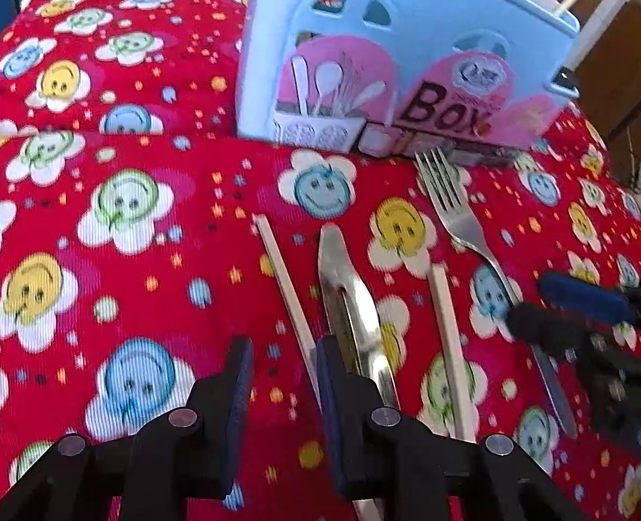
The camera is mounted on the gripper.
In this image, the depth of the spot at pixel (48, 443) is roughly 9.1 centimetres.
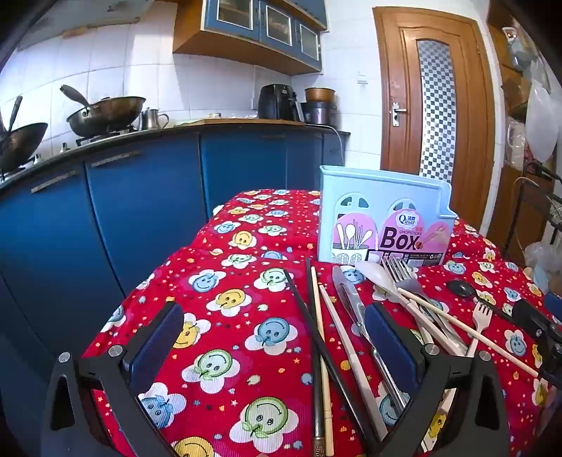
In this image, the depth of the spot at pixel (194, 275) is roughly 23.3 centimetres.
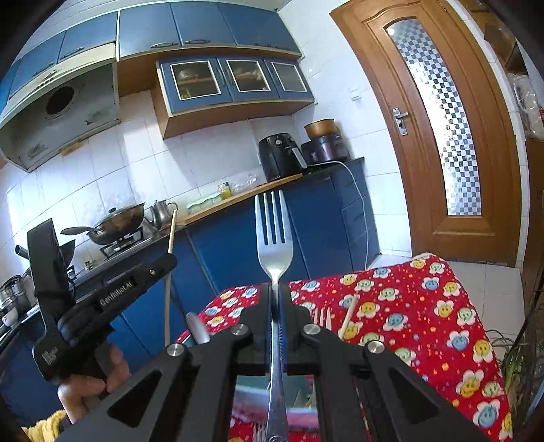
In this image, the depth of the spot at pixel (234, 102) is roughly 100.4 centimetres.
